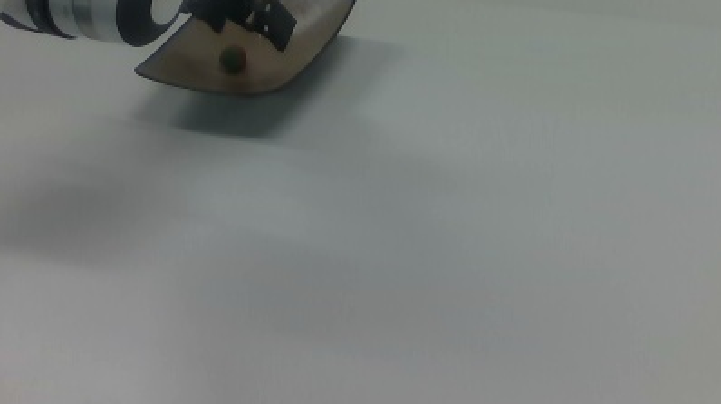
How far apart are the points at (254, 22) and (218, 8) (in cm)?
7.1
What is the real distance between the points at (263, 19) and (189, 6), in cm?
8.1
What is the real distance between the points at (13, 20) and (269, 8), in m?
0.272
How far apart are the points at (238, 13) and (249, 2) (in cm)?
2.0
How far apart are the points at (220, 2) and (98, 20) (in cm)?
18.9
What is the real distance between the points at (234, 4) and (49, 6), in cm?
22.6
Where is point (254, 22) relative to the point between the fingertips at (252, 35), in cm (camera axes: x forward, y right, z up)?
-7.2, 1.0, 1.3
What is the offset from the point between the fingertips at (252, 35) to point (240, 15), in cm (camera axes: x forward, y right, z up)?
-8.9, -0.5, 2.1
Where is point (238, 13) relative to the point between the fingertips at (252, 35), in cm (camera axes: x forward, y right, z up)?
-9.2, -0.6, 2.3
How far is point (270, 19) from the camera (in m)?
1.193
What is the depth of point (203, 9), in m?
1.169
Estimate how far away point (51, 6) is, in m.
1.013
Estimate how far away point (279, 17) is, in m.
1.208
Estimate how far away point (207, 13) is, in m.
1.176
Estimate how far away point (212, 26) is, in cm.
129.9
